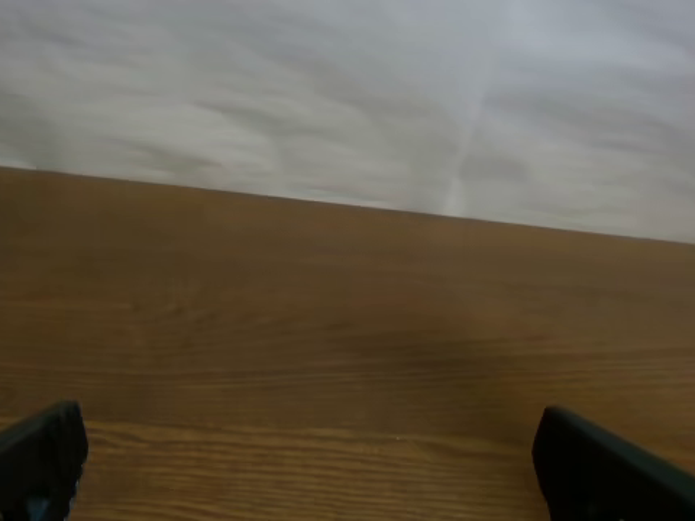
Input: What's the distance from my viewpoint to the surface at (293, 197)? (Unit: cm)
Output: approximately 63.6 cm
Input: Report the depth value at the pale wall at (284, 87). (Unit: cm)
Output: approximately 56.2 cm
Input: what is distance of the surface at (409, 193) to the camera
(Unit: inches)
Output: approximately 25.8 in
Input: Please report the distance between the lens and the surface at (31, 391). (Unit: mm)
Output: approximately 284 mm
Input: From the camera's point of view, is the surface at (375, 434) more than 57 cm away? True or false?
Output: false
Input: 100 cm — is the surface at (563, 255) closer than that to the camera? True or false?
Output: true
